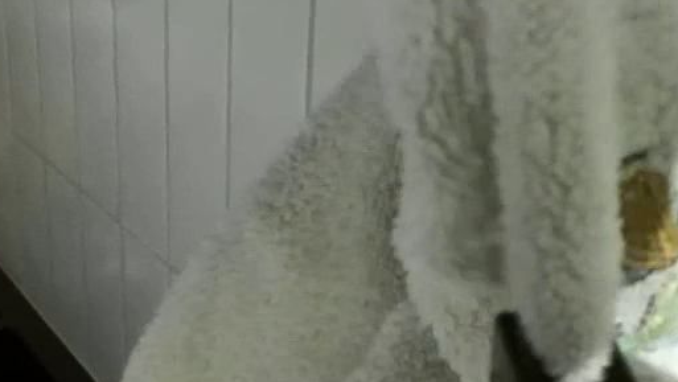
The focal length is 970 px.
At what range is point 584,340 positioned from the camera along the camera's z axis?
147mm

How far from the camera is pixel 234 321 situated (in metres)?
0.252

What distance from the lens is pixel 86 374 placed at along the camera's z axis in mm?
794

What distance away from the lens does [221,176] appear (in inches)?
21.06

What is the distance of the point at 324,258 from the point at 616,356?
0.338 ft

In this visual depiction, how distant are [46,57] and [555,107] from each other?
2.124 feet

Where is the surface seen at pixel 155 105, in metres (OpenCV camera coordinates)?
(-0.109, -0.050, 0.593)

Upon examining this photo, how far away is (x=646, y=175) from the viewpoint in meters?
0.169

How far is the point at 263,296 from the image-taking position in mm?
247

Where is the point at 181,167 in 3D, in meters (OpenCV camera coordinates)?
(-0.092, -0.013, 0.580)

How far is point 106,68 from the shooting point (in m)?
0.645

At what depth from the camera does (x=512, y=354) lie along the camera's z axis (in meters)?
0.151

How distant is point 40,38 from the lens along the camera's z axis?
0.741 metres

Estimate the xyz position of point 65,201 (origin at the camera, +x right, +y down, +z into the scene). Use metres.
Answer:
(-0.211, 0.009, 0.763)
